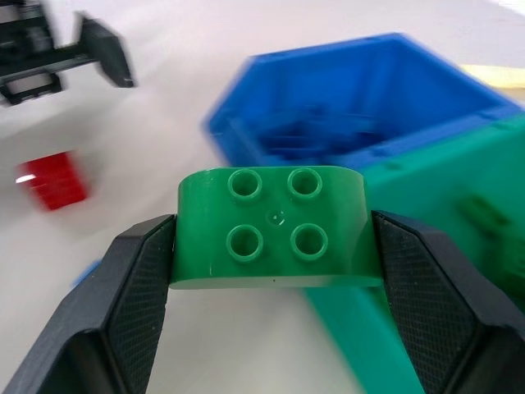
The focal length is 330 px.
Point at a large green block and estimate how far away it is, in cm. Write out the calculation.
Location: (275, 226)
Edges: (176, 228), (370, 225)
Span in the image = √((370 − 176)² + (228 − 225)²) = 194 px
Actual span ≈ 5.7 cm
Distance from the camera = focal length × actual span / span in the image = 330 × 5.7 / 194 = 9.7 cm
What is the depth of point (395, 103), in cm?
27.2
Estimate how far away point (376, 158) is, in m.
0.168
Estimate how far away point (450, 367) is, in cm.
6.2
